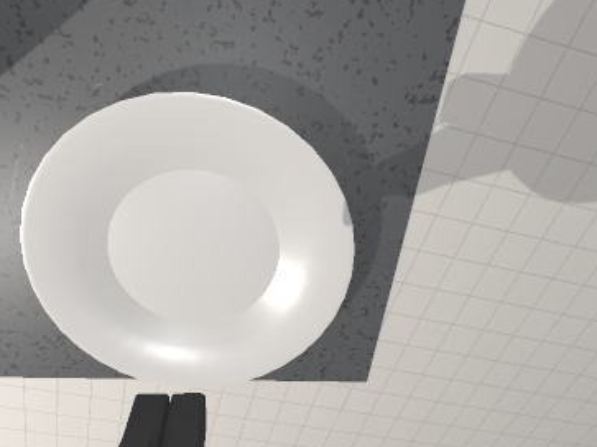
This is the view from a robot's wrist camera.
Is it a move to the right to line the TCP up with point <492, 168>? True or false?
true
tcp to the plate at <186, 240> along the approach axis, how far
Give it in millimetres. Leave out the unit.
99
How far forward, along the gripper's axis, is point <492, 168> from the tips of the jaws, in millimetres? Leave out the unit.
104
